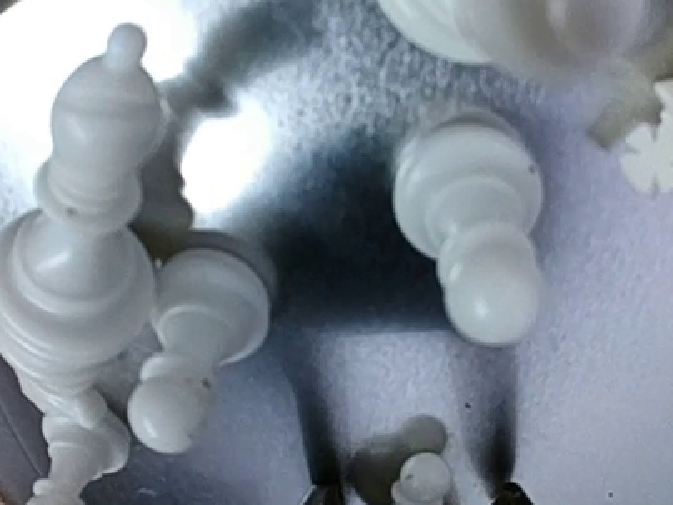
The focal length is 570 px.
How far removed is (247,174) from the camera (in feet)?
0.20

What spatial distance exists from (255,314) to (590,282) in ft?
0.14

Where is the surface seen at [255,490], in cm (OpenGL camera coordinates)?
(-1.5, -4.3, -9.7)

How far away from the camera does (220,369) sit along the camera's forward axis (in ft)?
0.26

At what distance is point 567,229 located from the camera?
0.06m

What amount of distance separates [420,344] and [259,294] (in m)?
0.02

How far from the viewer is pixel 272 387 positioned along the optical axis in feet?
0.27

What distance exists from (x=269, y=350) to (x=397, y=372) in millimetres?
18

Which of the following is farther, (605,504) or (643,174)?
(605,504)

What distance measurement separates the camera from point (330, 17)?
2.03 inches

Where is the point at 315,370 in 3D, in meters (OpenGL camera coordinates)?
(-0.003, -0.016, -0.078)

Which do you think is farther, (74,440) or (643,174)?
(74,440)

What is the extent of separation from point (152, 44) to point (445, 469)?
75mm

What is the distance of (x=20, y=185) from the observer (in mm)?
65

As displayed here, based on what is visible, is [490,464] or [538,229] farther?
[490,464]

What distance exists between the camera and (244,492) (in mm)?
97

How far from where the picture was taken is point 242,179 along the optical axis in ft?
0.20

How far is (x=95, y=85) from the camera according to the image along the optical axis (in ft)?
0.13

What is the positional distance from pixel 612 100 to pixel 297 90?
33mm

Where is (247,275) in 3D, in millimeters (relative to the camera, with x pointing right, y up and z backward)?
(-11, -3, -67)
